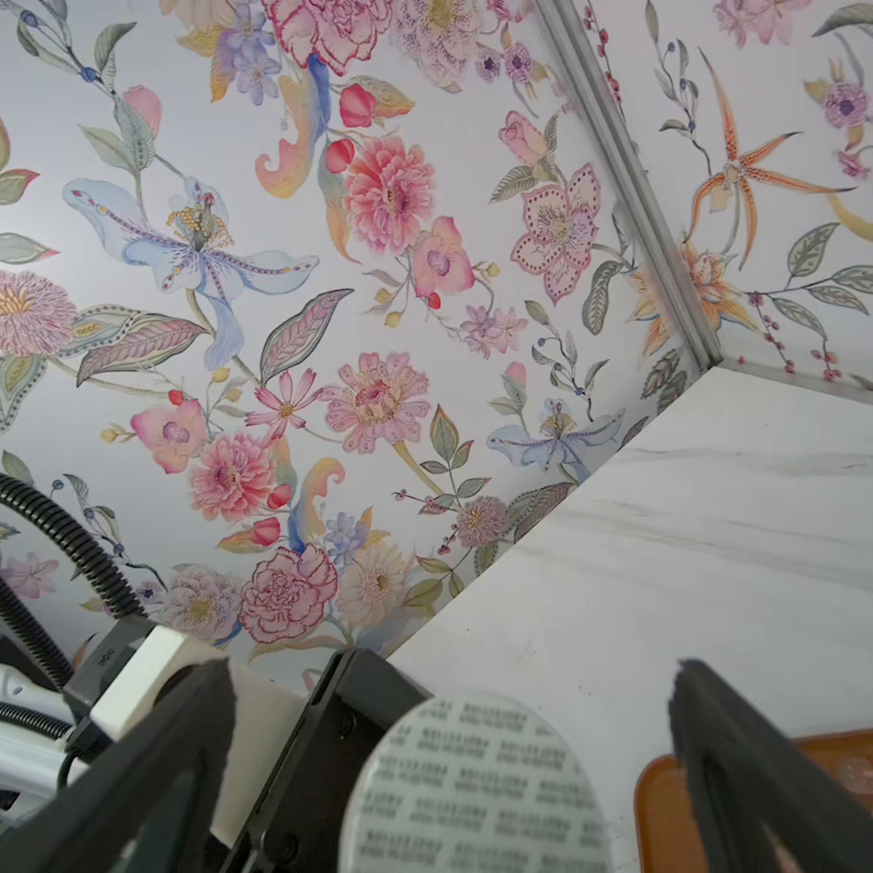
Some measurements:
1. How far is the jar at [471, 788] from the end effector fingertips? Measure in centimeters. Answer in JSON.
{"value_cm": 1.5}
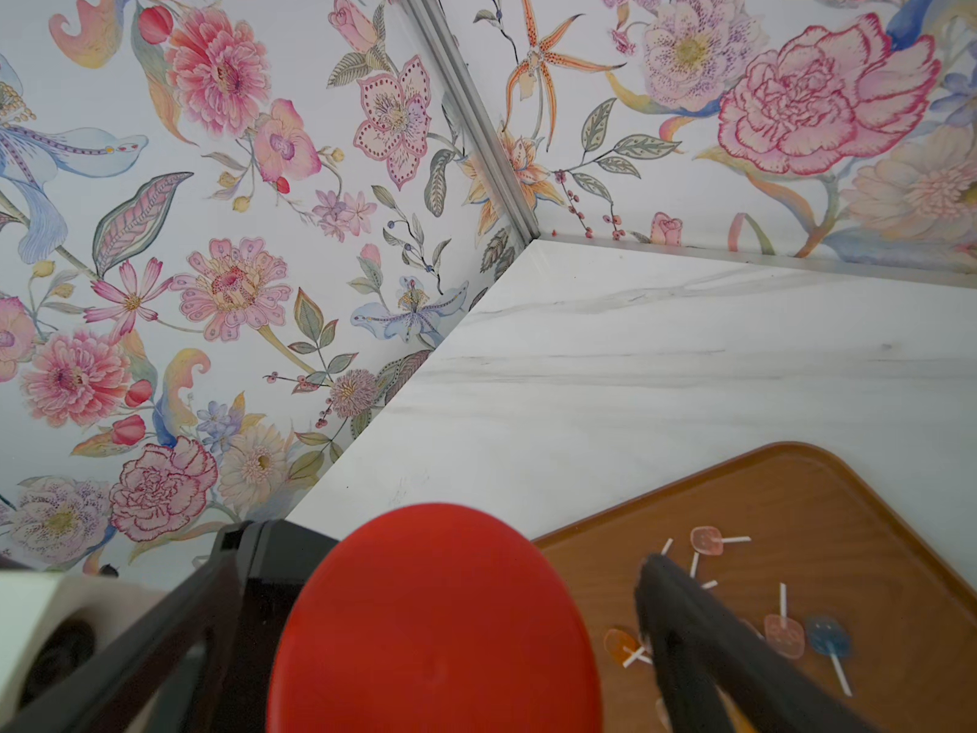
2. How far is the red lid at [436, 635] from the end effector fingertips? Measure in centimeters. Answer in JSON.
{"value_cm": 1.7}
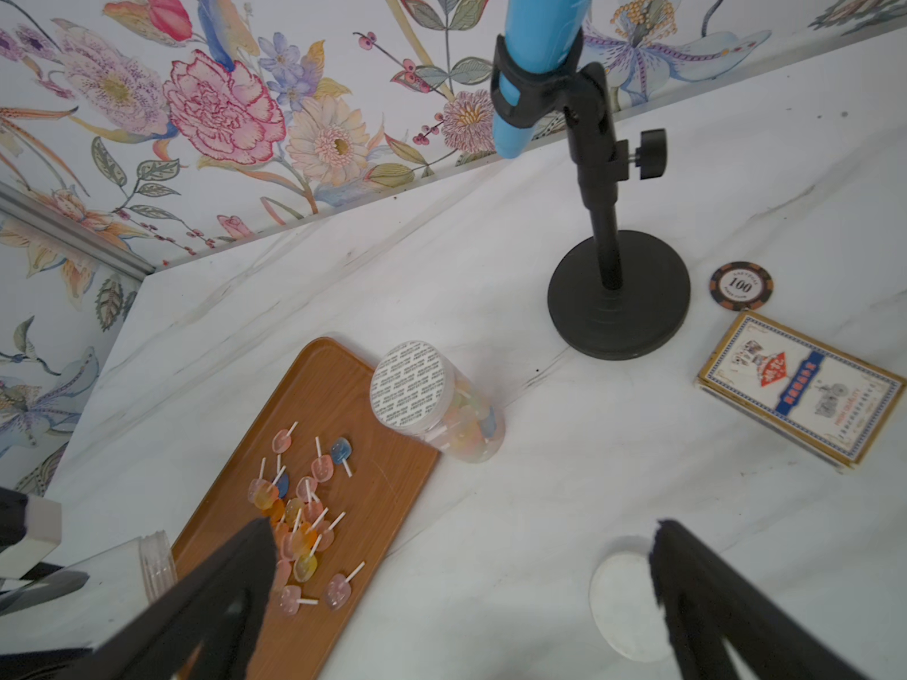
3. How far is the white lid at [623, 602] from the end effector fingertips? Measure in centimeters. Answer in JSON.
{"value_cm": 20.6}
